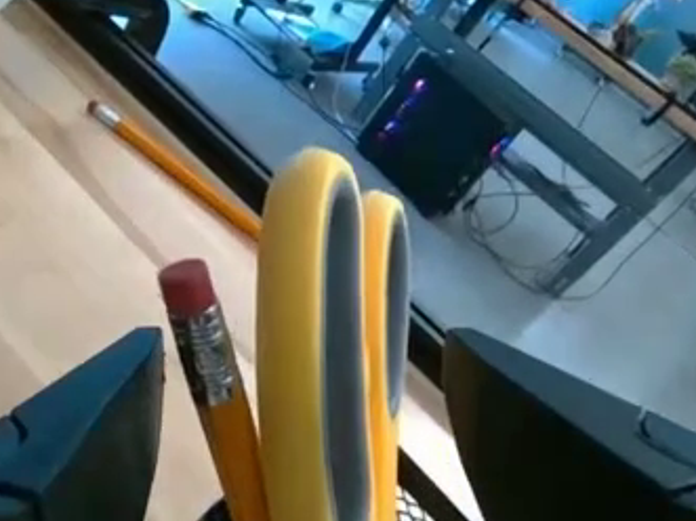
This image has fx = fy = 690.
To swap the red eraser at (188, 288) and the scissor handles at (297, 353), which way should someone at the camera slide the red eraser at (188, 288), right or left?
Right
Which way should I push the scissor handles at (297, 353) to get it farther from the red eraser at (188, 288): right or left, from the camera's view?
Right
